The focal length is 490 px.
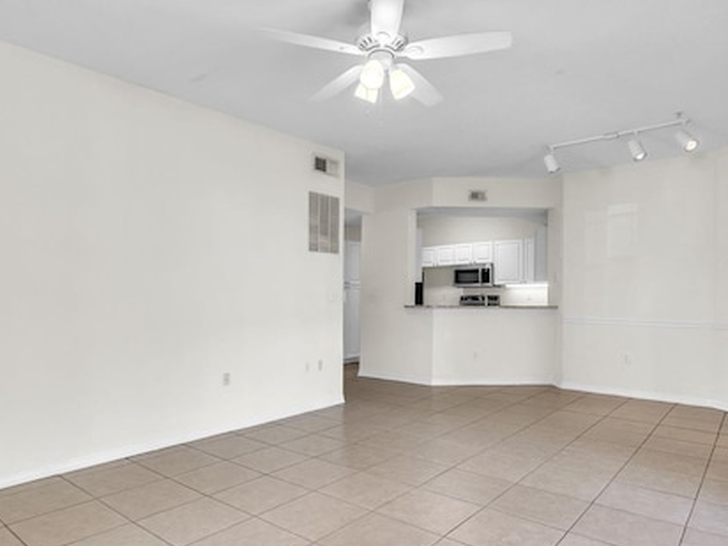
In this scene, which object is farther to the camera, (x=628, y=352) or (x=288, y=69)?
(x=628, y=352)

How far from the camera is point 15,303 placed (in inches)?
120

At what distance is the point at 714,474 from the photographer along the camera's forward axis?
3.31 metres

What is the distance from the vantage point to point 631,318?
5.82 m

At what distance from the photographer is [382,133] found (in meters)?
4.80

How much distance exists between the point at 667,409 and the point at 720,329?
3.26 ft

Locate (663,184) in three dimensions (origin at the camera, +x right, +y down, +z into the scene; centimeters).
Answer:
(337, -98, 565)

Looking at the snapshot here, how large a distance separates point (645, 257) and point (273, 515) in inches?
201

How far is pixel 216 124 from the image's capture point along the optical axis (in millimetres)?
4222

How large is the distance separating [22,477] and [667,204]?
6453mm

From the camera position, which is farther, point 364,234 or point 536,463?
point 364,234

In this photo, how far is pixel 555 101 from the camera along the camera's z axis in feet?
13.1

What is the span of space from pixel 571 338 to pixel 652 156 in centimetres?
230

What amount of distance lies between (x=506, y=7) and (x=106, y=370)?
3404 millimetres

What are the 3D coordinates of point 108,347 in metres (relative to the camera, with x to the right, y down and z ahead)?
(-1.81, 0.53, 3.48)

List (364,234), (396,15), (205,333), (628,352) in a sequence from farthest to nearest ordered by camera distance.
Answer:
1. (364,234)
2. (628,352)
3. (205,333)
4. (396,15)

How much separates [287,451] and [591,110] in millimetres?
3698

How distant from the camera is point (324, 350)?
5.21 meters

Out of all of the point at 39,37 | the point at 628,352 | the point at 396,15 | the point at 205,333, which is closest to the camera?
the point at 396,15

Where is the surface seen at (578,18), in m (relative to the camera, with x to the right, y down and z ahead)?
(1.19, -1.40, 2.81)

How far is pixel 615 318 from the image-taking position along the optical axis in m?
5.93

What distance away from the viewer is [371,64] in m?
2.58

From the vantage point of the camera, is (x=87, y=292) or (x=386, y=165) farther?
(x=386, y=165)
